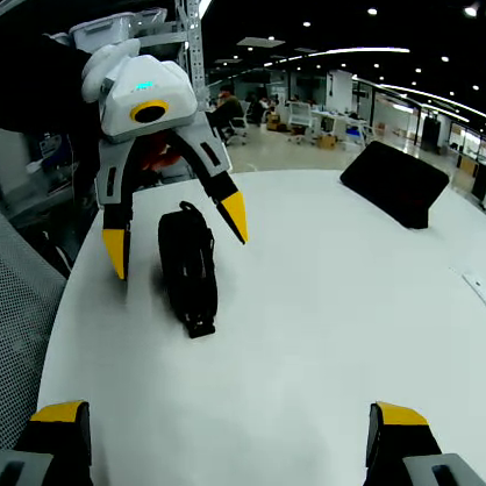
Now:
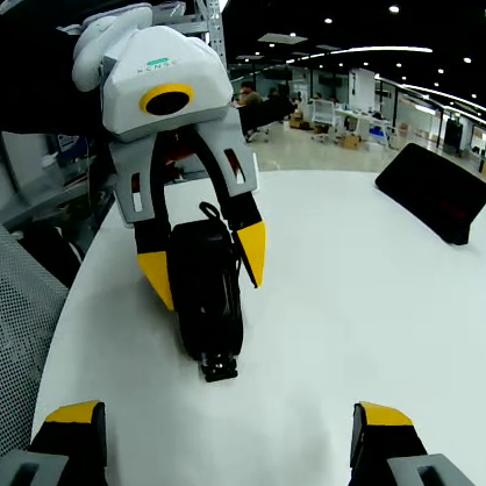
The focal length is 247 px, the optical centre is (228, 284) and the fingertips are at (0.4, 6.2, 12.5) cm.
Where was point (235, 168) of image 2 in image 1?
[211, 156]
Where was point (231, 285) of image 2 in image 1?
[207, 258]
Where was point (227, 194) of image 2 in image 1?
[208, 175]
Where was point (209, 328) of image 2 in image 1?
[191, 289]
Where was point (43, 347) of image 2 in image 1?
[43, 338]
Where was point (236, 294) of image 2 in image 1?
[211, 266]
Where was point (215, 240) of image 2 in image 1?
[194, 222]
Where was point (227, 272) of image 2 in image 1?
[203, 249]
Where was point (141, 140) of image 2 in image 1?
[126, 141]
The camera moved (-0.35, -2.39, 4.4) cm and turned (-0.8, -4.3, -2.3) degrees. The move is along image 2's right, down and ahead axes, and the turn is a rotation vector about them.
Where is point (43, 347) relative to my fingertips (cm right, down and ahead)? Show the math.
In image 1: (43, 338)
Lens distortion: too large to triangulate
Depth ≈ 22.2 cm
Right of the camera ≈ -21.6 cm
Down from the camera ≈ 7.3 cm
From the fingertips = (right, down, depth) - fingertips = (-21.6, 7.3, 22.2) - (0.4, 6.2, 12.5) = (-22.0, 1.1, 9.7) cm
Is that point where the fingertips would close? no
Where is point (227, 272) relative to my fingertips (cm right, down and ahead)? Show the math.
In image 1: (203, 249)
Lens distortion: small
Without the rotation = (203, 249) rotated by (0.8, 4.3, 2.3) degrees = (223, 245)
Disparity in y = 245 - 272 = -27 px
Pixels from centre = 245 - 284 = -39 px
Depth = (focal length × move down - pixels from centre × move ahead) / disparity = (247 × (-2.39) - (-39) × 4.4) / (-27) = (-590.33 - (-171.6)) / (-27) = -418.73 / (-27) = 15.5 cm
Right of the camera = (x - centre x) × depth / focal length = (227 - 228) × 15.5 / 247 = -0.1 cm
Down from the camera = (y - centre y) × depth / focal length = (272 - 284) × 15.5 / 247 = -0.8 cm
From the fingertips = (right, down, depth) - fingertips = (-0.1, -0.8, 15.5) - (0.4, 6.2, 12.5) = (-0.5, -7.0, 3.0) cm
Is that point where the fingertips would close? no
